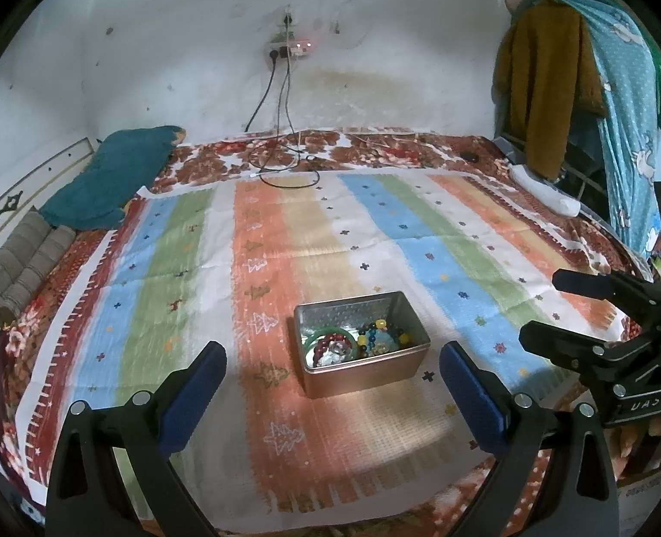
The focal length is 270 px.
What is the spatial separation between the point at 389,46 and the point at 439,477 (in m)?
1.373

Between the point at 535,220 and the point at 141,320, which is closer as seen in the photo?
the point at 141,320

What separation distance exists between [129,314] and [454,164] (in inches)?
47.93

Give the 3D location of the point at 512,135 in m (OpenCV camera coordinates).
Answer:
(1.002, -0.737, 1.074)

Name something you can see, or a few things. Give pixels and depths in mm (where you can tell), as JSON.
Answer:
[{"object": "teal pillow", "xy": [113, 181], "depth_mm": 589}, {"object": "striped cushion", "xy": [22, 263]}, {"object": "open metal tin", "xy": [408, 368], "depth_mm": 286}, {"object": "dark red bead bracelet", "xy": [324, 347]}, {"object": "striped cloth", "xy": [285, 228], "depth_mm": 557}]

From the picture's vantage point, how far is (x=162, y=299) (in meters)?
0.379

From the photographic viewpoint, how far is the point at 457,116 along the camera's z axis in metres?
1.119

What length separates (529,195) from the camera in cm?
87.7

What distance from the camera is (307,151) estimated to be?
940 millimetres

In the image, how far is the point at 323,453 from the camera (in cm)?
22.2

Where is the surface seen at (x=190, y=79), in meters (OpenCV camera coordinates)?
(-0.576, -0.779, 0.769)

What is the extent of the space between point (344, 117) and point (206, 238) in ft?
2.860

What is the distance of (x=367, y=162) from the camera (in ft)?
3.066

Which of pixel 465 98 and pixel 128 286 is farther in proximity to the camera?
pixel 465 98

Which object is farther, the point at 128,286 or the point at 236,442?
the point at 128,286

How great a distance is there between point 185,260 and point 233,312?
183mm

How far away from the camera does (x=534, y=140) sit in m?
0.840

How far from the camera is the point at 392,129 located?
110.9 centimetres
